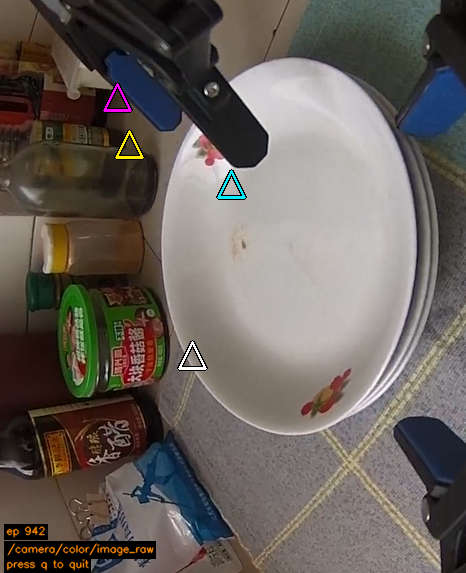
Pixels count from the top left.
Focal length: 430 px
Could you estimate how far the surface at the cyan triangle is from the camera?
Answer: ~25.2 centimeters
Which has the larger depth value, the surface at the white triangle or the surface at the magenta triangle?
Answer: the surface at the magenta triangle
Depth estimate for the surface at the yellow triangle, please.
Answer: ~45.2 centimeters
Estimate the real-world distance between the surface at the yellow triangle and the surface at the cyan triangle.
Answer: ~25.0 centimeters
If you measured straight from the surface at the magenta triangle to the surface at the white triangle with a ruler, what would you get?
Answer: ~38.4 centimeters
